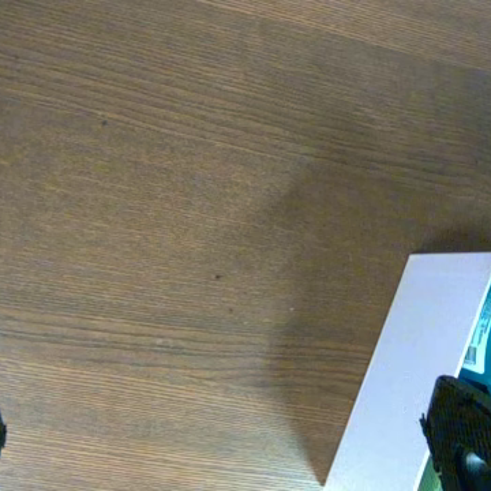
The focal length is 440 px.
What's the spacing between the jaw tips and the box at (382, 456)? Answer: 0.240 m.
